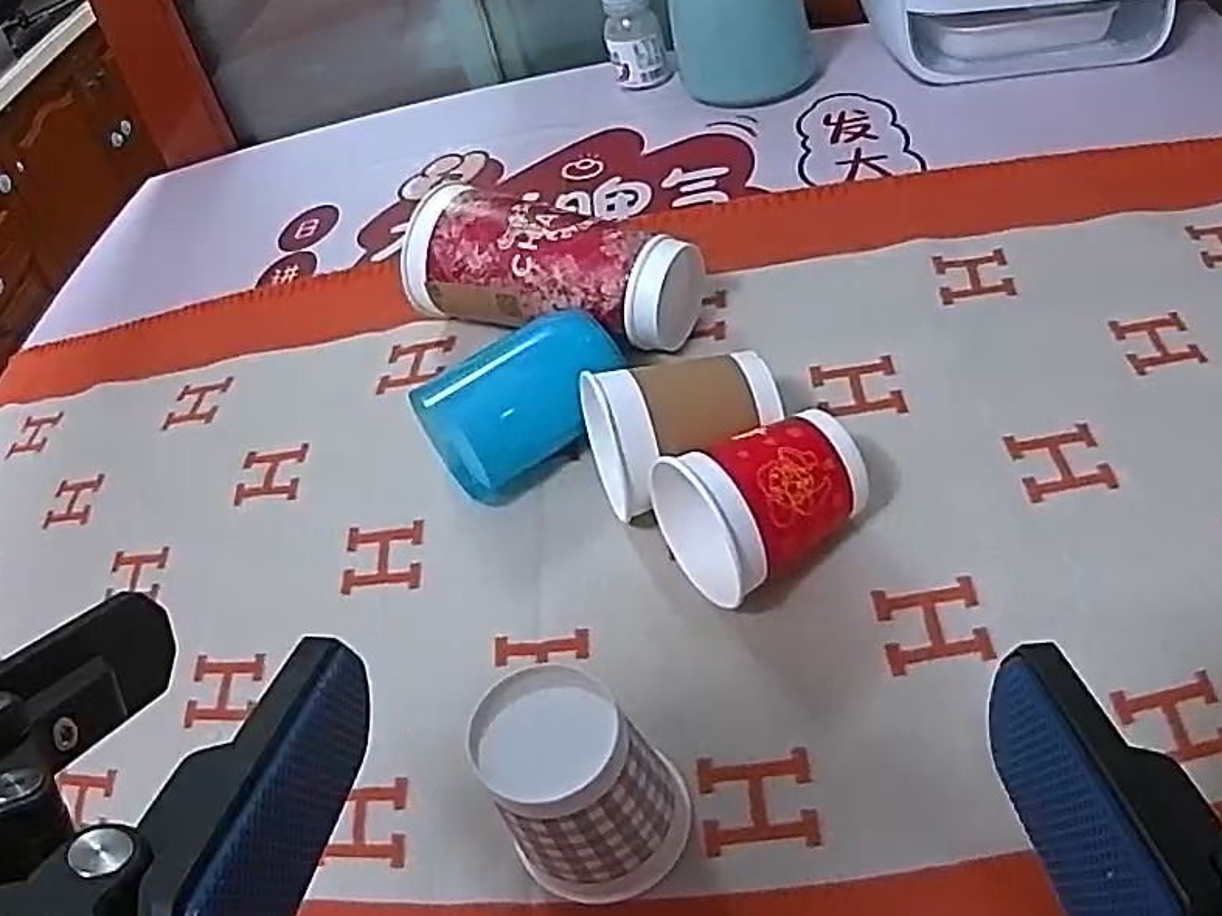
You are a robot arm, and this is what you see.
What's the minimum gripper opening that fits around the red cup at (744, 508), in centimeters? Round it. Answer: 6 centimeters
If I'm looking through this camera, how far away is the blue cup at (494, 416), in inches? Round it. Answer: 19 inches
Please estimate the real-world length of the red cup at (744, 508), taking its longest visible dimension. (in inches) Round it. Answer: 4 inches
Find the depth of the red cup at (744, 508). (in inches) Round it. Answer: 15 inches
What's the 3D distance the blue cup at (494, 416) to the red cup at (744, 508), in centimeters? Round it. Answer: 15 centimeters
